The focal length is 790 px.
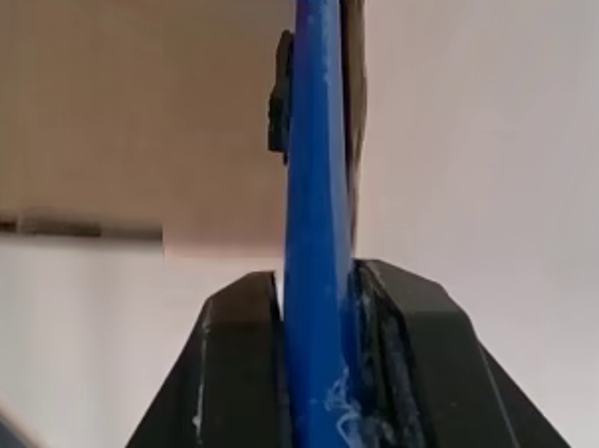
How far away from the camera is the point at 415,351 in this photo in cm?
7.0

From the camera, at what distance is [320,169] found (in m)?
0.087

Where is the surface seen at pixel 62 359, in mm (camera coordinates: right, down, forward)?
(-66, 38, 216)

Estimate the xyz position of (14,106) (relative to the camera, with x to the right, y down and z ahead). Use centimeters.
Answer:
(-5.2, -2.2, 14.2)

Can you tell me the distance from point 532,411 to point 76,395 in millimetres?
174

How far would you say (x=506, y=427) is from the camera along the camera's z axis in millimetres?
65

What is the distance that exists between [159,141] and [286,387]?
0.268 ft

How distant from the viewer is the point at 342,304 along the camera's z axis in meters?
0.076

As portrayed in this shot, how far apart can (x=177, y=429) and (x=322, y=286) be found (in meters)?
0.020

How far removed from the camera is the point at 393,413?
0.227ft

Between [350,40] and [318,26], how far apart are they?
11 millimetres

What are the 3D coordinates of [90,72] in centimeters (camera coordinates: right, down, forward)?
(-3.8, -2.8, 14.2)

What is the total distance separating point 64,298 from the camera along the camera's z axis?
0.216 metres

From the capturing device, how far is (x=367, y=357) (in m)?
0.075

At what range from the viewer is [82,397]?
0.712 feet

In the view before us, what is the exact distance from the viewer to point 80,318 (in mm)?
216
